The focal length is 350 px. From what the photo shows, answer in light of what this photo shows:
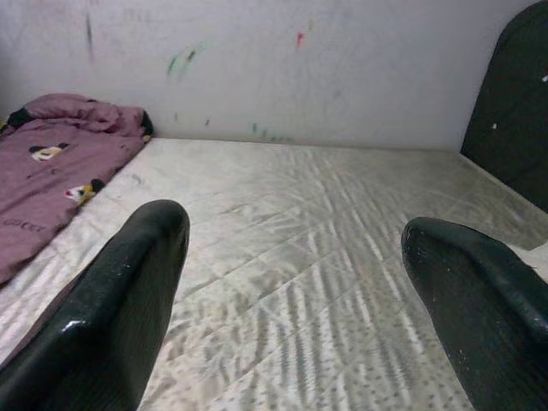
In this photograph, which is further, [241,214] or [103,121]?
[103,121]

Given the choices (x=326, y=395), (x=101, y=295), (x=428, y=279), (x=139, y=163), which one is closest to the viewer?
(x=101, y=295)

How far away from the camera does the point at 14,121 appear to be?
1247 mm

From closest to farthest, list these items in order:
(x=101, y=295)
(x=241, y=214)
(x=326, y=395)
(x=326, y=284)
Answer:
(x=101, y=295) → (x=326, y=395) → (x=326, y=284) → (x=241, y=214)

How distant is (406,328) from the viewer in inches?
24.07

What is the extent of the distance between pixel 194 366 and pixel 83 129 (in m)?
1.056

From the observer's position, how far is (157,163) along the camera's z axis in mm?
1150

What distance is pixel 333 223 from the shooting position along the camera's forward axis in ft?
2.932

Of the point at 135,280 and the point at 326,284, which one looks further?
the point at 326,284

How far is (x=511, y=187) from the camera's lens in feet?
3.754

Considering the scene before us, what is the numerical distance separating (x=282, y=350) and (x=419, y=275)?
0.510 metres

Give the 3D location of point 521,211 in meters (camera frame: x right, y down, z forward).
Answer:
(0.731, 0.027, 1.023)

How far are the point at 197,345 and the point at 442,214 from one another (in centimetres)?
76.3

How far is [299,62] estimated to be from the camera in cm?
127.7

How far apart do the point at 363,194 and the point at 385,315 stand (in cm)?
48.3

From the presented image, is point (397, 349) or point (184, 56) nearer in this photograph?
point (397, 349)

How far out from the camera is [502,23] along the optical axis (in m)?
1.218

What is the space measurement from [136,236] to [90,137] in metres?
1.308

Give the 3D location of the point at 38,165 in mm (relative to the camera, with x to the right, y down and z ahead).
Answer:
(-691, -108, 1014)

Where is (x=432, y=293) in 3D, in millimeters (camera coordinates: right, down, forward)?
(40, 23, 88)

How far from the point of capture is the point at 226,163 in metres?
1.182

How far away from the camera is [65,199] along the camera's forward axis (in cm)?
86.8
